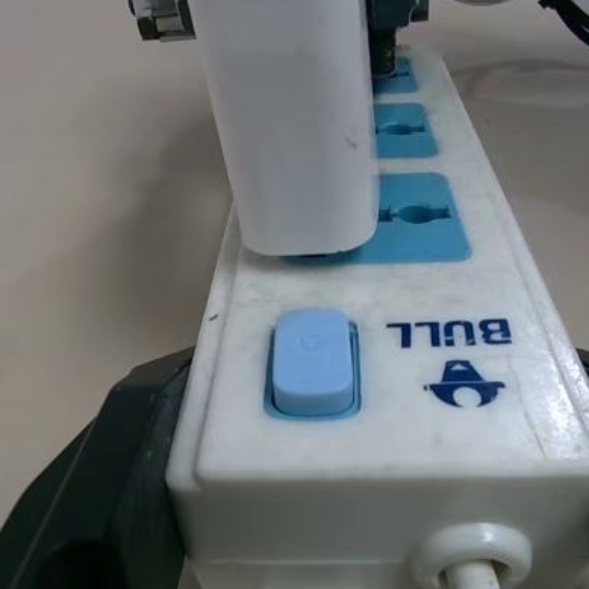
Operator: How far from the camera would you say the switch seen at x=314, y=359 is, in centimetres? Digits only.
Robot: 8
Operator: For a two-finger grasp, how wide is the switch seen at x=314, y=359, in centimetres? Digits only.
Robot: 1
